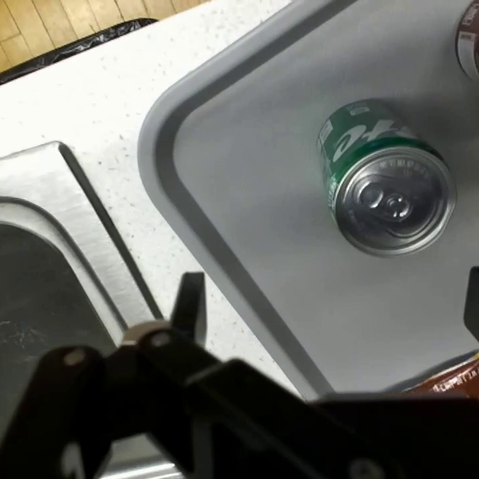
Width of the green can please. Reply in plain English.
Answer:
5.2 centimetres
